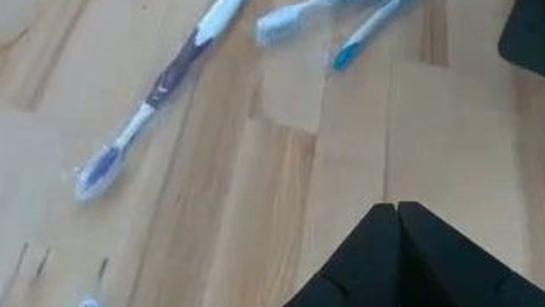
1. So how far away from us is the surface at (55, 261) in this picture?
28.0 cm
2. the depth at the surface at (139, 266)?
28.4 cm
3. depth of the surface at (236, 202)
30.9 cm
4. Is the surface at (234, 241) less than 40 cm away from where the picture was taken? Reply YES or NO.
YES
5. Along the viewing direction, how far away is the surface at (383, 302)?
6.6 cm
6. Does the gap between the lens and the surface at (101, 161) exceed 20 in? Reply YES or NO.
NO
